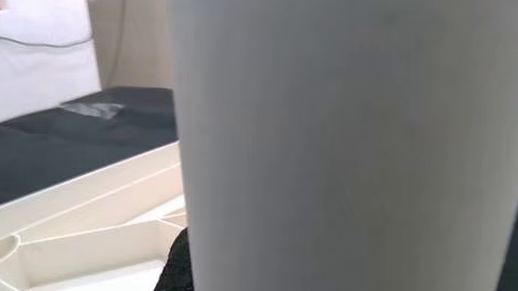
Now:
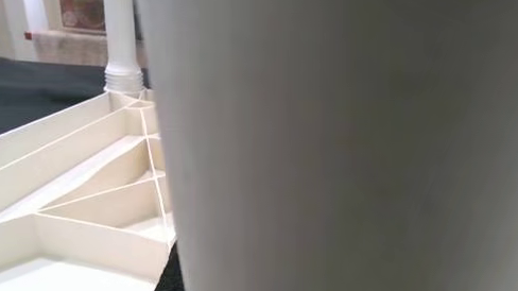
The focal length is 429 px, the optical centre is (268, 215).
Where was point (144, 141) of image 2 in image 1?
hidden
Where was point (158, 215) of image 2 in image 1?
hidden
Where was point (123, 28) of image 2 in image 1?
hidden
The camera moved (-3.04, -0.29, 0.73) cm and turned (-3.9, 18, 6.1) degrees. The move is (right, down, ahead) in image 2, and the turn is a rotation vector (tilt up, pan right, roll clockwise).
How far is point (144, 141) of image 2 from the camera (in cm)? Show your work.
In image 1: hidden, so can't triangulate
Estimated depth ~ 38.2 cm
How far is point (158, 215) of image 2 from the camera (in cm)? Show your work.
In image 1: hidden, so can't triangulate
Estimated depth ~ 32.3 cm
